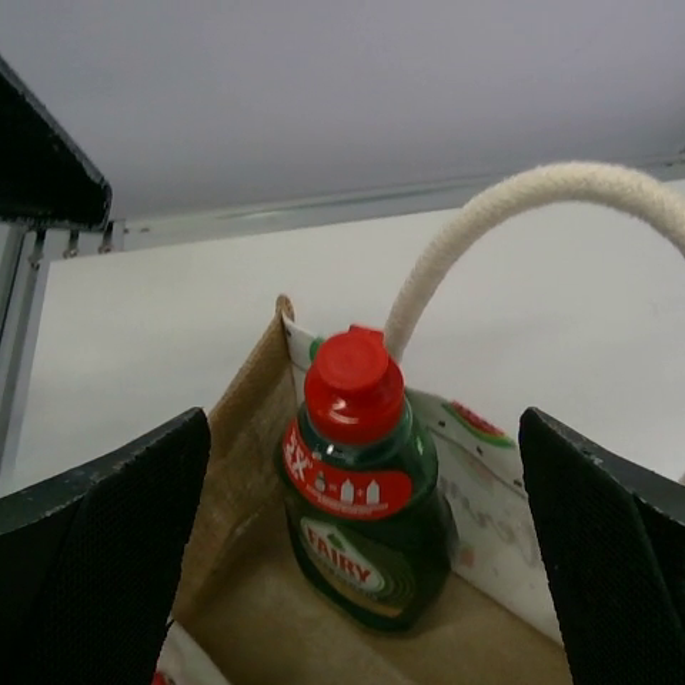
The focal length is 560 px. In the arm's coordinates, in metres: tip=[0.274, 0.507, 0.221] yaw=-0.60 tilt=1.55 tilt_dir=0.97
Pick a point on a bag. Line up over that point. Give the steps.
Bag: pixel (249, 605)
Going straight down, the gripper lands at: (359, 477)
Error right in the image ≈ -0.056 m
Error up in the image ≈ 0.003 m
Image right, in the arm's axes = (cos(yaw), sin(yaw)) = (cos(-0.60), sin(-0.60)) = (0.825, -0.565)
Image up, in the arm's axes = (-sin(yaw), cos(yaw)) = (0.565, 0.825)
Move = error right × image right + error up × image up = -0.056 × (0.825, -0.565) + 0.003 × (0.565, 0.825) = (-0.045, 0.034) m
New position = tip + move = (0.274, 0.507) + (-0.045, 0.034) = (0.229, 0.541) m
Length of the move = √((-0.045)² + 0.034²) = 0.056 m
Lined up before the move (within 0.02 m)? 0.056 ≥ 0.02, so no
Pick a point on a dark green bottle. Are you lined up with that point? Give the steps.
Dark green bottle: pixel (371, 531)
Going straight down, the gripper lands at: (359, 477)
Error right in the image ≈ 0.005 m
Error up in the image ≈ -0.004 m
Image right, in the arm's axes = (cos(yaw), sin(yaw)) = (cos(-0.60), sin(-0.60)) = (0.825, -0.565)
Image up, in the arm's axes = (-sin(yaw), cos(yaw)) = (0.565, 0.825)
Move = error right × image right + error up × image up = 0.005 × (0.825, -0.565) + (-0.004) × (0.565, 0.825) = (0.002, -0.006) m
New position = tip + move = (0.274, 0.507) + (0.002, -0.006) = (0.276, 0.501) m
Length of the move = √(0.002² + (-0.006)²) = 0.006 m
Lined up (within 0.02 m)? 0.006 < 0.02, so yes
